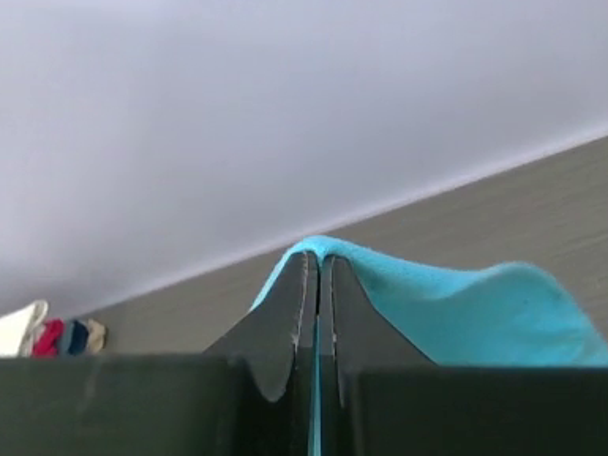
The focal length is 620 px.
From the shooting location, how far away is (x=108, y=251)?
0.96 metres

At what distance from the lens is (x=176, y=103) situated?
2.450ft

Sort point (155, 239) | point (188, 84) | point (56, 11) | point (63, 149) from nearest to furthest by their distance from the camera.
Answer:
point (56, 11)
point (188, 84)
point (63, 149)
point (155, 239)

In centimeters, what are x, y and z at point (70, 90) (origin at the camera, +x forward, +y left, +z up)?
(72.9, 27.4, 16.2)

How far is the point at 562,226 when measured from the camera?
28.96 inches

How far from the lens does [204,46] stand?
686mm

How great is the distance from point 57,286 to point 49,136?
32.8 cm

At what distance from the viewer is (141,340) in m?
0.96

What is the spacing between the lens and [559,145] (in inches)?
31.47

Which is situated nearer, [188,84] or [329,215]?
[188,84]

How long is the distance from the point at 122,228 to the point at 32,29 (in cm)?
32.9

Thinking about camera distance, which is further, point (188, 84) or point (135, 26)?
point (188, 84)

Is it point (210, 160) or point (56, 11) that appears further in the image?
point (210, 160)

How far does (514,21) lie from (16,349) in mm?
760

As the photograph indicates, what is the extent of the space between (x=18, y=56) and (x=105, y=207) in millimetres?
254

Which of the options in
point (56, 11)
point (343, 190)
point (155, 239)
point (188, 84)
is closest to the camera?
point (56, 11)

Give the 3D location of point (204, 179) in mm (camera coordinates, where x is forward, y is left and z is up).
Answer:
(842, 134, 67)

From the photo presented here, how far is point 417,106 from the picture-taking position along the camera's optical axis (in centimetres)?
75.5

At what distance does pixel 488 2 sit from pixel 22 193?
25.64 inches

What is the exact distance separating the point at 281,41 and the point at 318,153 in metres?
0.17

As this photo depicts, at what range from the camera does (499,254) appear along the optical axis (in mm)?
754

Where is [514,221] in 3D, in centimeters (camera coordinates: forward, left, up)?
(77.2, -26.6, 0.8)

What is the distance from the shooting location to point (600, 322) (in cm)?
64.7
